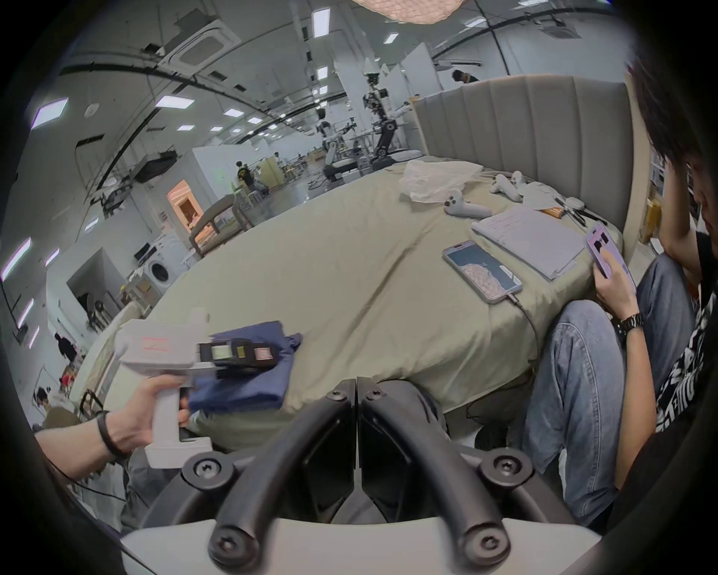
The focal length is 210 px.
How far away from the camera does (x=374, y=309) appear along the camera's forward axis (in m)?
0.34

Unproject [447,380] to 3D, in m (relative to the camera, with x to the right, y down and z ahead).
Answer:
(0.120, 0.125, 0.257)

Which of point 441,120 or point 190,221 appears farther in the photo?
point 190,221

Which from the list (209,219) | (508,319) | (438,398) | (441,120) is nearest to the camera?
(508,319)

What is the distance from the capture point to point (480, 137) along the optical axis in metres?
0.60

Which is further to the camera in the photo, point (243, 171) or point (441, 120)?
point (243, 171)

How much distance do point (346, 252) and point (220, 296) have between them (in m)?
0.45

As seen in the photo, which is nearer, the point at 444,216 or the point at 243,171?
the point at 444,216

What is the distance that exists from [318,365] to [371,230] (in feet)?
1.26

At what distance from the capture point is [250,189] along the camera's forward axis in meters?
6.18

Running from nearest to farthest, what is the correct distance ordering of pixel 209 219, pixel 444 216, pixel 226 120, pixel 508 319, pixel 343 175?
pixel 508 319 → pixel 444 216 → pixel 209 219 → pixel 343 175 → pixel 226 120

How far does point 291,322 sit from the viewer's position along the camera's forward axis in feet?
1.27

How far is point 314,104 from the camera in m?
5.48

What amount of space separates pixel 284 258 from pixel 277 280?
0.11 m

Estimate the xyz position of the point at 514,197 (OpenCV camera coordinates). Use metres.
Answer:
(0.417, -0.243, 0.438)

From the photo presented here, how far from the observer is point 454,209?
473 millimetres

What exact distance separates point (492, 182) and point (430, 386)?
664 mm

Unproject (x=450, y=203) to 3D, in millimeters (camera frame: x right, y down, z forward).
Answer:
(231, -214, 483)

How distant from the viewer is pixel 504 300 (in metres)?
0.26

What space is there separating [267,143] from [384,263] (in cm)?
840.2

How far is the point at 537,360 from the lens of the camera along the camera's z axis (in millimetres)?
267

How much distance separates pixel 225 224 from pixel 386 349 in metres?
7.46

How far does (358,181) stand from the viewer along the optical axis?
3.530 ft
